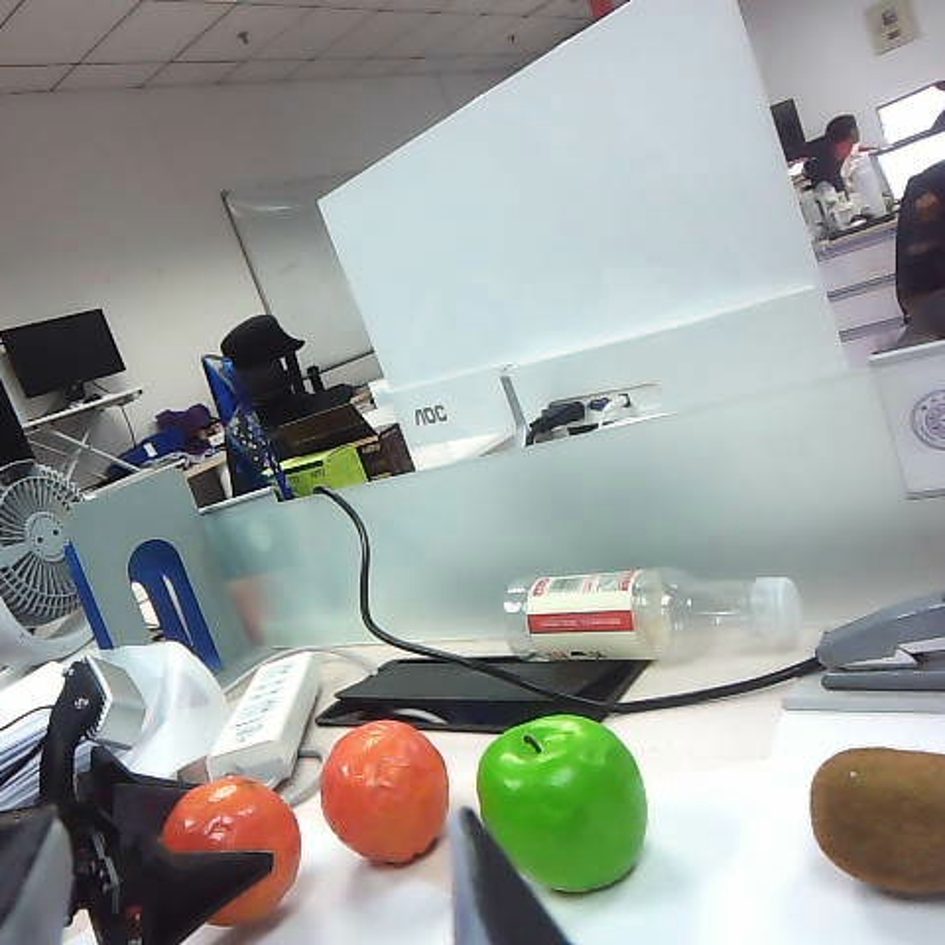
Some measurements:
What forward advance puts the fingertips level with the kiwi (centimeters)? Just the number.
17.3
Should the TCP slide left or right to align with the kiwi?
right
